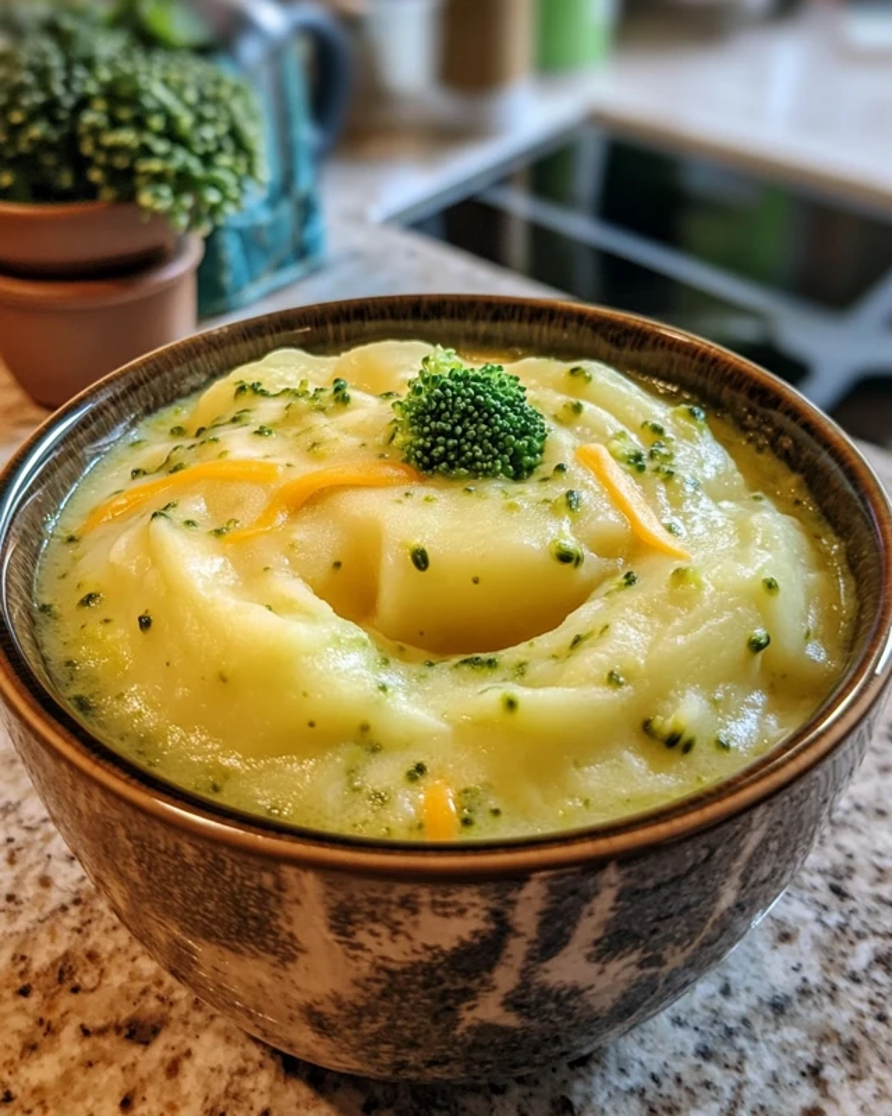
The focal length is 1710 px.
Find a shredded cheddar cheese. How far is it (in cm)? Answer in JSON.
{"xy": [181, 481], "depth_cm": 29.0}
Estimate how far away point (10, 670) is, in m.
0.25
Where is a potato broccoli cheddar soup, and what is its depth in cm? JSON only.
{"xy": [443, 593], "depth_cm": 26.9}
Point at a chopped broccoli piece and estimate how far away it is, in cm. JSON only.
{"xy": [468, 421], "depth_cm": 28.2}
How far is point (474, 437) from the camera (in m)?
0.28
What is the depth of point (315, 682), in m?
0.25
